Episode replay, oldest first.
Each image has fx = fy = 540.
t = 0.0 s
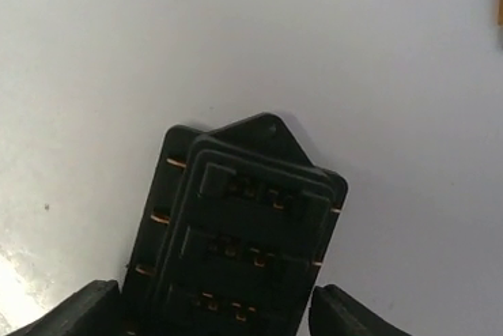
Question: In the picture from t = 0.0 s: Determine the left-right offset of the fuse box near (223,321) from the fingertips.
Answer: 0.6 centimeters to the right

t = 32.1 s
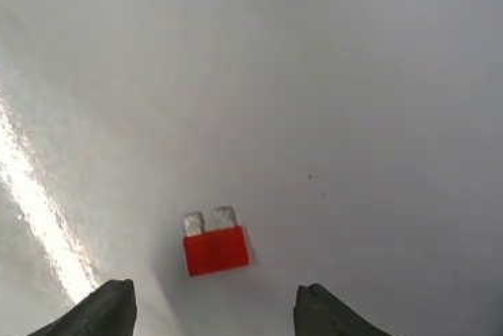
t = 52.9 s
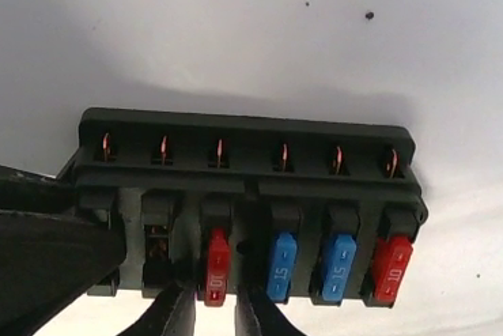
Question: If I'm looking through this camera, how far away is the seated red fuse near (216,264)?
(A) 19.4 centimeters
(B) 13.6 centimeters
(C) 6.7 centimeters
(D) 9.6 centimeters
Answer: (B) 13.6 centimeters

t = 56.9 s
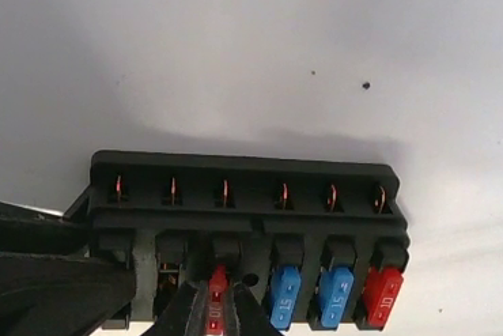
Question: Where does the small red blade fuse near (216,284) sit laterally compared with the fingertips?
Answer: 0.4 centimeters to the right

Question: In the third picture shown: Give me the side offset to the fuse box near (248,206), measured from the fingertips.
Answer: 1.2 centimeters to the right

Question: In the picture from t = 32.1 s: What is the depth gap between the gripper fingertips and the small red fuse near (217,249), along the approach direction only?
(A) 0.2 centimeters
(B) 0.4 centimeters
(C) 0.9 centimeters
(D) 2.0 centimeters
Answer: (D) 2.0 centimeters

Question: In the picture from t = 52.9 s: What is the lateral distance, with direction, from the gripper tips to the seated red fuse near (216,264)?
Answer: 0.4 centimeters to the right

